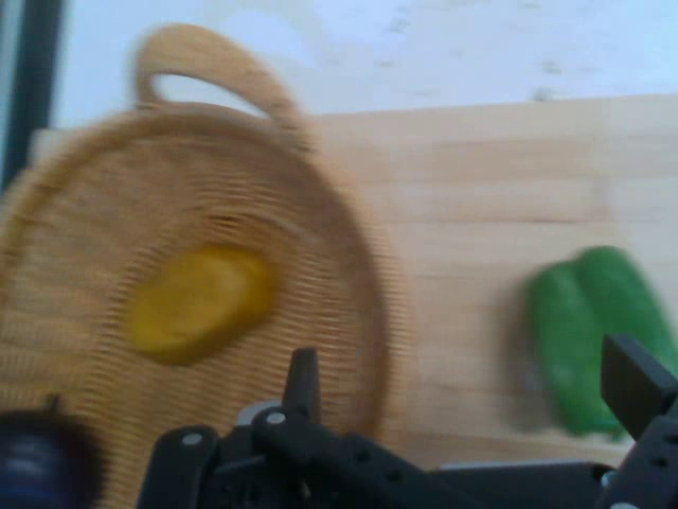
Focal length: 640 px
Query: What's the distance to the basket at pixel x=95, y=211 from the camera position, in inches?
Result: Approx. 16.0 in.
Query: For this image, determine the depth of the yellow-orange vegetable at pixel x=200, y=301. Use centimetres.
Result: Approx. 34.8 cm.
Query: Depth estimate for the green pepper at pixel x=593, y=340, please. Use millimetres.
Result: Approx. 286 mm.
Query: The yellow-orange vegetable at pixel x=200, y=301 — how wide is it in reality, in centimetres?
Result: Approx. 6.1 cm.
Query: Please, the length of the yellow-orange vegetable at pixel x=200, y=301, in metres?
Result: Approx. 0.088 m.
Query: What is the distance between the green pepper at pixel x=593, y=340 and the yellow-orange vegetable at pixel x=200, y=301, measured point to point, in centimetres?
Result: Approx. 19.8 cm.
